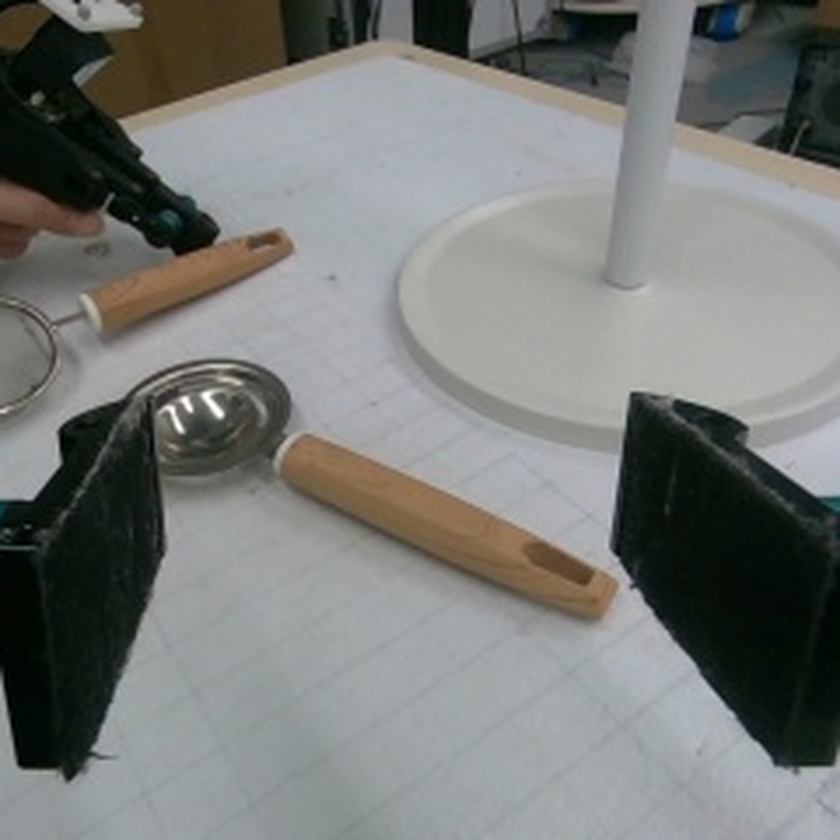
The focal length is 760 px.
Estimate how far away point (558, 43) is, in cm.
260.2
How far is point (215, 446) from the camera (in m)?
0.298
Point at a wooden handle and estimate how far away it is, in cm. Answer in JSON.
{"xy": [365, 488], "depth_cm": 25.9}
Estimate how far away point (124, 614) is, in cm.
8.9
